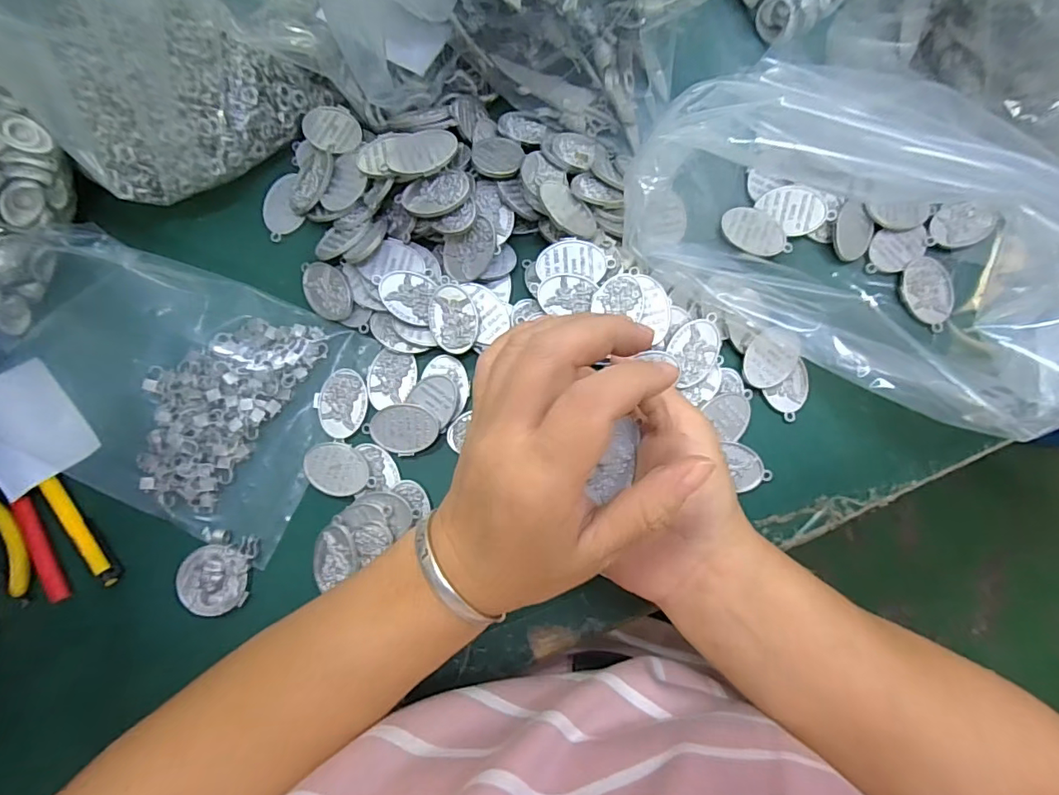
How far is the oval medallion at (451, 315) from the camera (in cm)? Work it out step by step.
Opposite edges: (454, 283), (455, 355)
Physical size ≈ 4.3 cm
Size in pixels = √((455 - 454)² + (355 - 283)²) = 72 px
Focal length ≈ 520 px
Distance from the camera = focal length · physical size / size in pixels = 520 · 4.3 / 72 = 31.1 cm
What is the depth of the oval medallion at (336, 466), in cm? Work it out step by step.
Opposite edges: (303, 469), (369, 469)
Physical size ≈ 4.0 cm
Size in pixels = 369 - 303 = 66 px
Distance from the camera = focal length · physical size / size in pixels = 520 · 4.0 / 66 = 31.5 cm
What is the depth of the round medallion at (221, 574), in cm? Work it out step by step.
Opposite edges: (217, 530), (217, 617)
Physical size ≈ 5.0 cm
Size in pixels = 617 - 530 = 87 px
Distance from the camera = focal length · physical size / size in pixels = 520 · 5.0 / 87 = 29.9 cm
